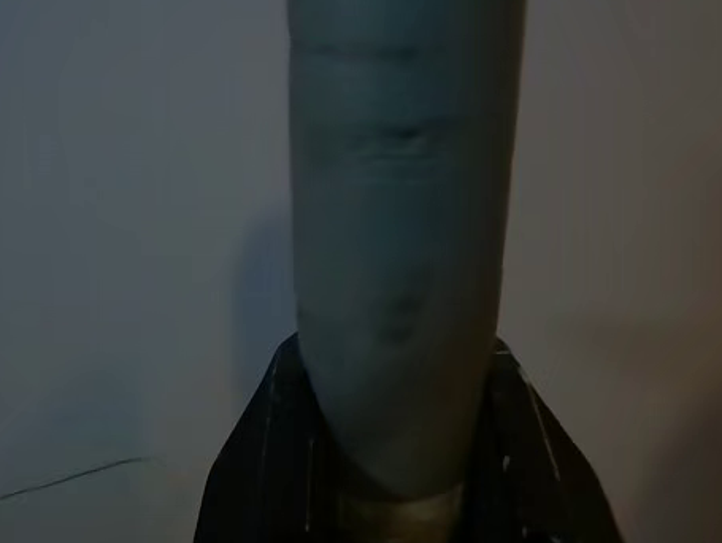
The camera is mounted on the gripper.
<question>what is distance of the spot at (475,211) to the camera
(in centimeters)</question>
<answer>About 6 centimeters.</answer>
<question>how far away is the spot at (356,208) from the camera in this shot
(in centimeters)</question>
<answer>It's about 6 centimeters away.</answer>
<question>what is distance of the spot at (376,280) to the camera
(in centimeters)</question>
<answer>6 centimeters or so.</answer>
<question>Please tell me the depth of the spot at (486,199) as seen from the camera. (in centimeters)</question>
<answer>Depth: 6 centimeters.</answer>
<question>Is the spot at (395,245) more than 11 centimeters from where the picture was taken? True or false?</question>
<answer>False.</answer>
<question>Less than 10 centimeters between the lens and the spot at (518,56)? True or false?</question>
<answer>True.</answer>
